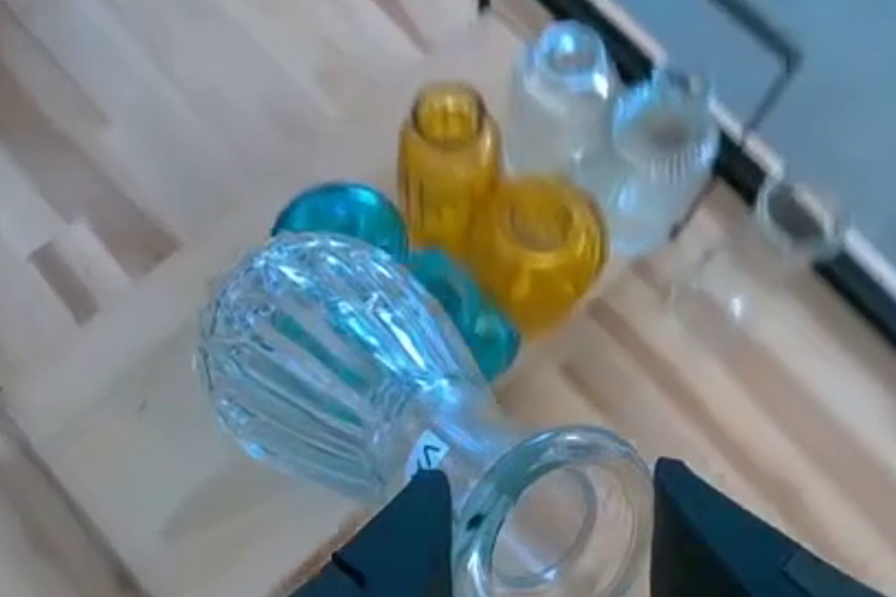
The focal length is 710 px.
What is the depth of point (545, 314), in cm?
37.3
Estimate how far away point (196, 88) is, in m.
0.517
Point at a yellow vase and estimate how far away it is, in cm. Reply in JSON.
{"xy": [536, 244], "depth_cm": 34.0}
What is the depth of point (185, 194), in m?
0.497
